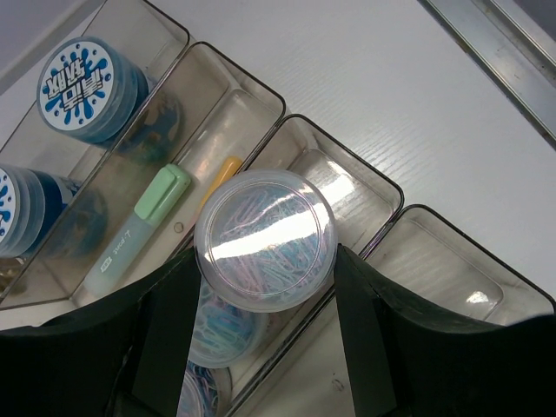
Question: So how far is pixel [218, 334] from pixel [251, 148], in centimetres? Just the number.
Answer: 13

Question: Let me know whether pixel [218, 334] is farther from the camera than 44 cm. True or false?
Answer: False

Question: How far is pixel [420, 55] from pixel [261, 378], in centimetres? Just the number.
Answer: 23

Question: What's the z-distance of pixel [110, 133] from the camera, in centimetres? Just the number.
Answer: 22

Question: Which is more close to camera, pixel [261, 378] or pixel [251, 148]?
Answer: pixel [261, 378]

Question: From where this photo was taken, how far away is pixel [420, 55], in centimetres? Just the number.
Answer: 23

